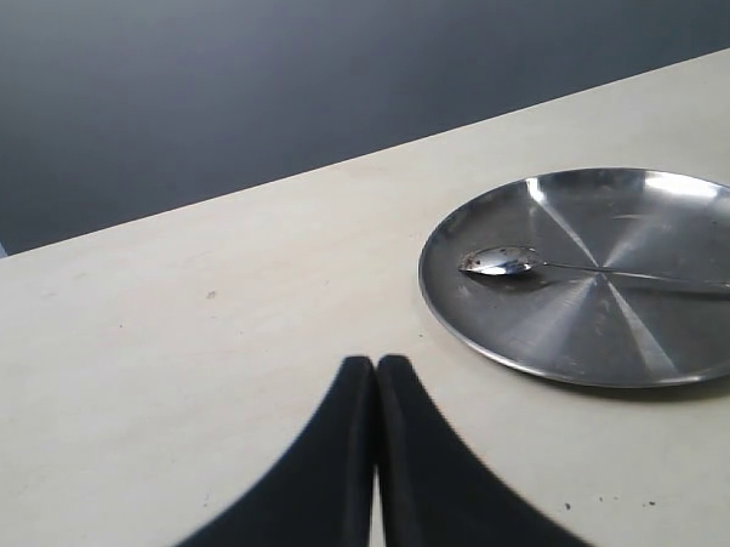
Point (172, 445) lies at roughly 15 inches from the camera.
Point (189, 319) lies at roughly 20 inches from the camera.
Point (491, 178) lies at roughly 24 inches from the camera.
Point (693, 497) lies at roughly 11 inches from the camera.
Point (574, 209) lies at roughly 20 inches from the camera.
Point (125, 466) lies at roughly 15 inches from the camera.
